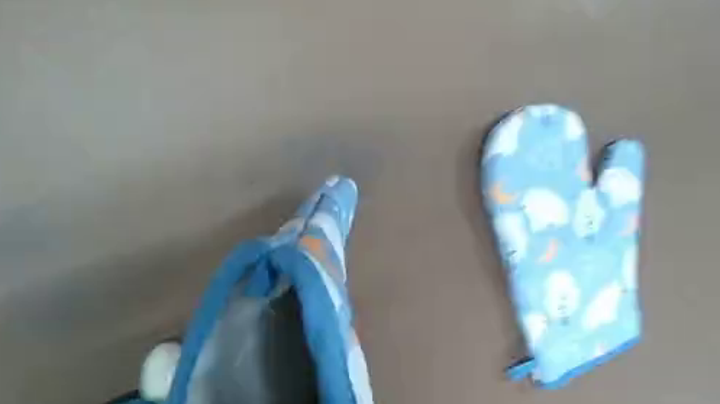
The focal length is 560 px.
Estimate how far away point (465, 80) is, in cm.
45.6
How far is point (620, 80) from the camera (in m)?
0.516
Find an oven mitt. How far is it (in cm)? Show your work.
Location: (567, 229)
Opposite edges: (558, 386), (563, 108)
Span in the image = sqrt((563 - 558)^2 + (386 - 108)^2) = 278 px
Real span ≈ 25.9 cm
Depth = focal length * real span / span in the image = 560 * 25.9 / 278 = 52.2 cm
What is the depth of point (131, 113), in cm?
36.8
